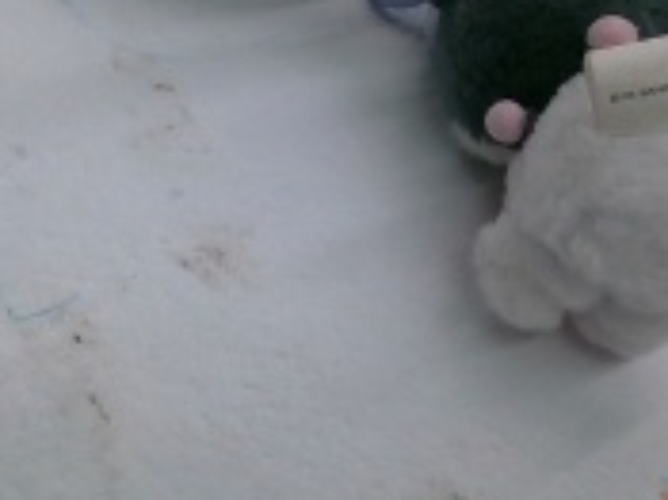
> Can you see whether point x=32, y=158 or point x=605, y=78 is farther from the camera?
point x=32, y=158
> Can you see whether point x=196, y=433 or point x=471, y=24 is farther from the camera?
point x=471, y=24
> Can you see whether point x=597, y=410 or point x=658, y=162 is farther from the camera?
point x=597, y=410
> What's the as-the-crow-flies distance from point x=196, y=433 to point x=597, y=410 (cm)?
8.5
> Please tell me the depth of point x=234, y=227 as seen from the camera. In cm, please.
19.2
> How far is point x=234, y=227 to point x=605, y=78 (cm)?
8.7
